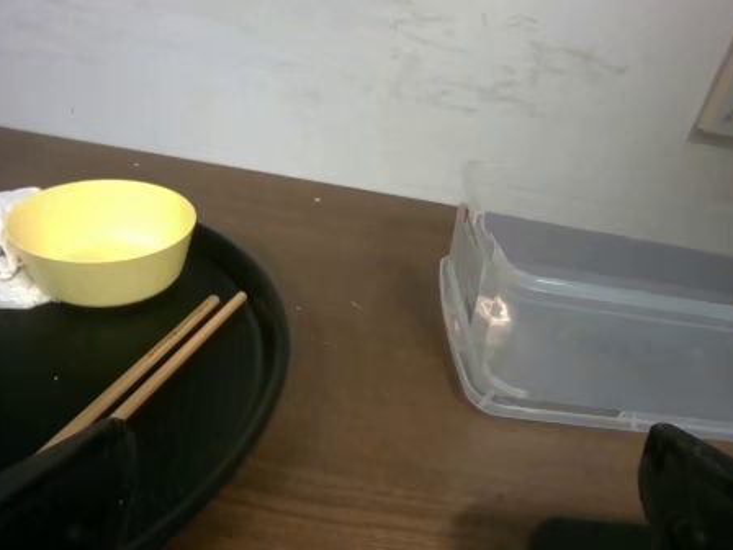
### If the hand sits mid-frame, which side of it, right or left, has less room to spare because of the bowl seen at (100, 231)?
left

### Which image half, right or left, should the arm drop a lid in so it is on the other side from the bowl seen at (100, 231)?
right

